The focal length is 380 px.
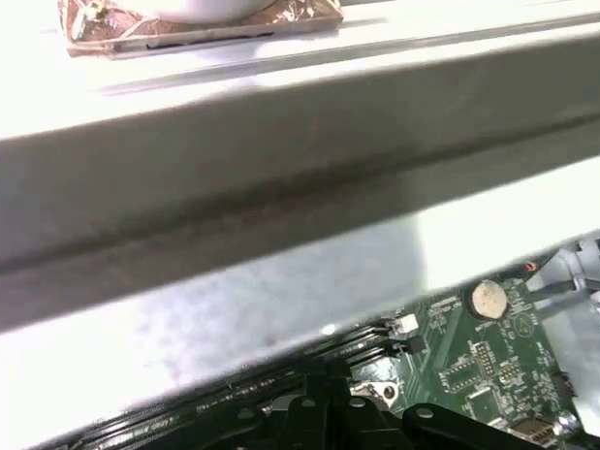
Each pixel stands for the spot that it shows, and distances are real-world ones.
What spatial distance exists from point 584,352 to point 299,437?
0.214 metres

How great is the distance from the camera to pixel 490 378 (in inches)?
7.54

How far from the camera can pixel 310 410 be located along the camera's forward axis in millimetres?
109

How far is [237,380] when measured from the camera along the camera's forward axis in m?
0.165

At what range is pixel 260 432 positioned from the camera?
0.339 feet

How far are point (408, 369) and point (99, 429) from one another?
0.136 meters

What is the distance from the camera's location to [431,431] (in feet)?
0.324

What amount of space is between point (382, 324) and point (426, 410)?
6.9 cm

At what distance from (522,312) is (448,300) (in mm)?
46

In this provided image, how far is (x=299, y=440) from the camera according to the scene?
92mm

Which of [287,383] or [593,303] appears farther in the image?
[593,303]

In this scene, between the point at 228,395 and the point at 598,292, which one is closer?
the point at 228,395

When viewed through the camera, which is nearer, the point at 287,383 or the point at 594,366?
the point at 287,383

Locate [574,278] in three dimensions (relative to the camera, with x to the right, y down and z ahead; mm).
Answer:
(168, 33, 230)

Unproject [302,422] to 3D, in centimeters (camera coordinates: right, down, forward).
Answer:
(0.1, 5.3, 10.2)

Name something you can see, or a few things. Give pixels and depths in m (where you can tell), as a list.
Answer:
- coin cell battery (489, 300): 0.194 m
- pale grey case wall (284, 187)

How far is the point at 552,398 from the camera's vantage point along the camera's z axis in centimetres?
19.7

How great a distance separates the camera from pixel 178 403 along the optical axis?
15.8 cm
